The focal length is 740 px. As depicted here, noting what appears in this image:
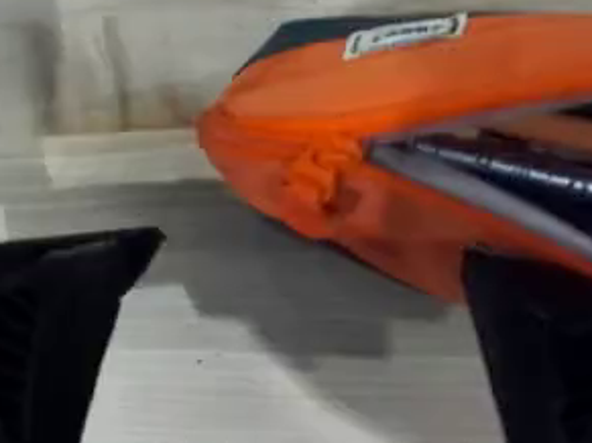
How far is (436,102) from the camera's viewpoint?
194 mm

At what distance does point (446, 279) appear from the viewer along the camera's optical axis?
0.21m

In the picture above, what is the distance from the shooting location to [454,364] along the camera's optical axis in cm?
28.4

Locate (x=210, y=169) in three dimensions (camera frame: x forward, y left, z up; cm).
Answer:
(29.3, 3.4, 2.1)

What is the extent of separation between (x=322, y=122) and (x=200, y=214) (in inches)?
4.36

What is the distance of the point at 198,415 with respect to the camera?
0.31 meters

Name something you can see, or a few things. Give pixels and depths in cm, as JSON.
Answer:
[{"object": "bag", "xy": [548, 70], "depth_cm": 18.2}]

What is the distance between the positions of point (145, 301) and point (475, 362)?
13.5cm

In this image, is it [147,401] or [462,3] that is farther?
[147,401]

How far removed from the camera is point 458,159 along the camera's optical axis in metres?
0.23

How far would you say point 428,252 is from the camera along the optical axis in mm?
202

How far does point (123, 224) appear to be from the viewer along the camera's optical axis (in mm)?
306

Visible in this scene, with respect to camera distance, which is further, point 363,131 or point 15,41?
point 15,41

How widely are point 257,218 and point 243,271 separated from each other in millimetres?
23

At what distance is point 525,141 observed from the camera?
0.23 metres

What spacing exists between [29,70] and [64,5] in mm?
31

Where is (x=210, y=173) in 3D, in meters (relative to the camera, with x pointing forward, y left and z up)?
(0.294, 0.034, 0.019)

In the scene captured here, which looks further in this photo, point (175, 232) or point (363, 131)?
point (175, 232)
